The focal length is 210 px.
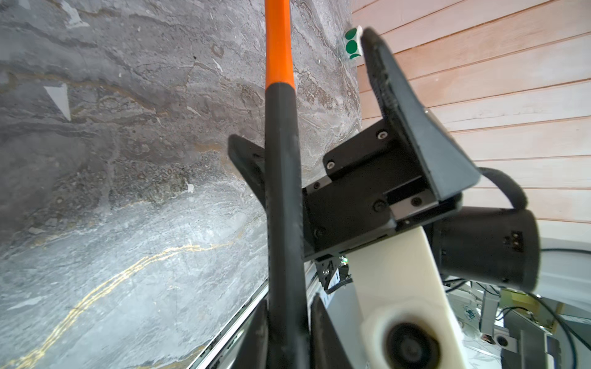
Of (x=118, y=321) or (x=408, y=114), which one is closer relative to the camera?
(x=408, y=114)

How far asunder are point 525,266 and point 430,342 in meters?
0.074

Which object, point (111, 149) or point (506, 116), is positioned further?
point (506, 116)

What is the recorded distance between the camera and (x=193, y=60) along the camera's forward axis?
18.6 cm

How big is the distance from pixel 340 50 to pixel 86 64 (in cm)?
41.9

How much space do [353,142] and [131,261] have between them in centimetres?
17.6

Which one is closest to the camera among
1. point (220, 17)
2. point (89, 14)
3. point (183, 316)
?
point (89, 14)

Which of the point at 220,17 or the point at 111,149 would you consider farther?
the point at 220,17

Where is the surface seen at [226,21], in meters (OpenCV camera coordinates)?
(-0.071, -0.155, 0.212)

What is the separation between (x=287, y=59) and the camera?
0.106 metres

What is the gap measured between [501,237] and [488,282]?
3.1 cm

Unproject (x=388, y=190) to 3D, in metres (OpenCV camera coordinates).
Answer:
(0.049, 0.003, 0.111)

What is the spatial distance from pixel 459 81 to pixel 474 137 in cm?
13.0

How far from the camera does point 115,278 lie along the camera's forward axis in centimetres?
14.3

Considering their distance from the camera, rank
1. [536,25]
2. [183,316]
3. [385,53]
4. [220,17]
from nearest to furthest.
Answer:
[385,53]
[183,316]
[220,17]
[536,25]

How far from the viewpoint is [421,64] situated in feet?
1.675

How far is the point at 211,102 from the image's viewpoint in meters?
0.200

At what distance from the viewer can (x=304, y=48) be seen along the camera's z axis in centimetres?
32.6

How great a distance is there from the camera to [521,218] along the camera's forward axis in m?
0.123

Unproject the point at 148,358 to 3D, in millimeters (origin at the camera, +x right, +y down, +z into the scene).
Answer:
(-117, 129, 159)

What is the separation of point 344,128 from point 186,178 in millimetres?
361

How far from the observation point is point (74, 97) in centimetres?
12.5

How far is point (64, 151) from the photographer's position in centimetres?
12.2
